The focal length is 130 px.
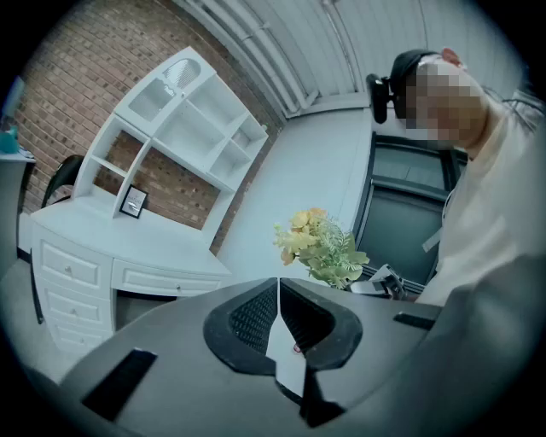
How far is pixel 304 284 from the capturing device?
0.093 m

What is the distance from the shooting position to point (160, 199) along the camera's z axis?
834mm

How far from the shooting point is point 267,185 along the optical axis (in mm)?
1345

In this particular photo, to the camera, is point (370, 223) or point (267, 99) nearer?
point (370, 223)

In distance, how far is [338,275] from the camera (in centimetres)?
18.9

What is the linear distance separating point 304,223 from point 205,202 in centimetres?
118.1

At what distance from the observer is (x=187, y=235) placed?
99.4 cm

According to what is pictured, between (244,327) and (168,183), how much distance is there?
1.195 meters

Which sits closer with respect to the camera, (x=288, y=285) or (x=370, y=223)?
(x=288, y=285)

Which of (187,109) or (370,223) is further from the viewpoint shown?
(370,223)

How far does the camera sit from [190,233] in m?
1.019

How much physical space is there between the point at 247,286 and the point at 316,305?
0.167 feet

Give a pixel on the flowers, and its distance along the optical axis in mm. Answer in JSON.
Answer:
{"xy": [320, 247], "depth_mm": 192}

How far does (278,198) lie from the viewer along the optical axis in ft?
3.965

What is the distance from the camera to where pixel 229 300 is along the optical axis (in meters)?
0.067

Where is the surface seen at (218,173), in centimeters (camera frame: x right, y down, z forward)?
(-50.5, -40.2, 109.7)

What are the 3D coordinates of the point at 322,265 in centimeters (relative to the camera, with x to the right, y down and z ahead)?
(7.9, 7.8, 19.7)

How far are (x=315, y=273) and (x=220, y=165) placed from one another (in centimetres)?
120.0
